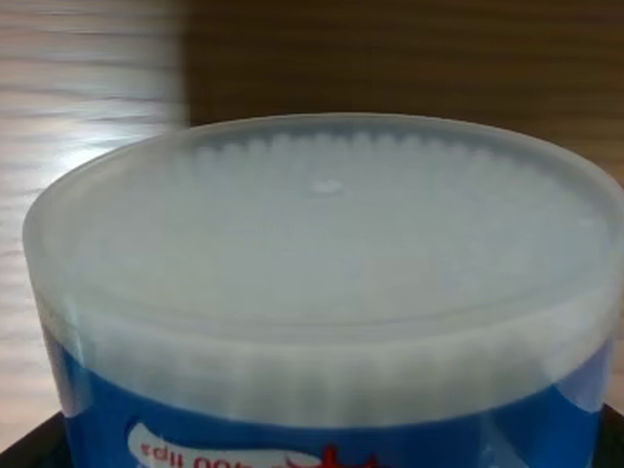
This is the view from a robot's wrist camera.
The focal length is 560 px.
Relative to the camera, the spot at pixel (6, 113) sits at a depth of 0.105 m.
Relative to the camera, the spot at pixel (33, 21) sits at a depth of 0.099 m.
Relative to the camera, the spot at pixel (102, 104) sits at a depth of 0.107 m.
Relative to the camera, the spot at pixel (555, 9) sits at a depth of 0.108 m.
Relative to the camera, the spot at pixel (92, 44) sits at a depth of 0.102 m.
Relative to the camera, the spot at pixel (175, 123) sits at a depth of 0.110 m.
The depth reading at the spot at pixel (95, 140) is 0.110 m.
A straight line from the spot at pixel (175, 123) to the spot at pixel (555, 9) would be 0.077 m long.
